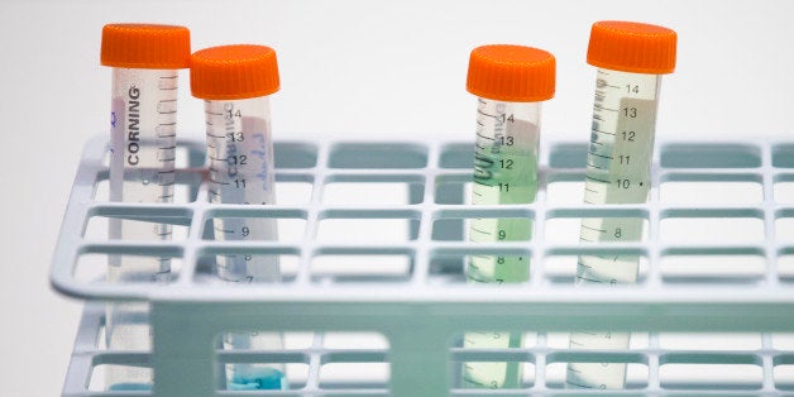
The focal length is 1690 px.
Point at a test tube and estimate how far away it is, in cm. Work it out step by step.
Position in the image: (617, 168)
Edges: (594, 386), (635, 24)
Apparent span = √((635 − 594)² + (386 − 24)²) = 364 px
Actual span ≈ 9.2 cm
Distance from the camera = focal length × actual span ÷ apparent span = 1690 × 9.2 ÷ 364 = 42.7 cm
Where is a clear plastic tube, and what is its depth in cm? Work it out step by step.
Position in the image: (138, 185)
Edges: (128, 387), (146, 71)
Apparent span = √((146 − 128)² + (387 − 71)²) = 317 px
Actual span ≈ 8.2 cm
Distance from the camera = focal length × actual span ÷ apparent span = 1690 × 8.2 ÷ 317 = 43.7 cm
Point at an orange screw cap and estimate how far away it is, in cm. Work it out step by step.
Position in the image: (146, 46)
Edges: (101, 44), (189, 48)
Apparent span = √((189 − 101)² + (48 − 44)²) = 88 px
Actual span ≈ 2.2 cm
Distance from the camera = focal length × actual span ÷ apparent span = 1690 × 2.2 ÷ 88 = 42.3 cm
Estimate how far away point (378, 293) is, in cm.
37.8
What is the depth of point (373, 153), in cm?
46.1
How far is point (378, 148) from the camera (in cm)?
46.0
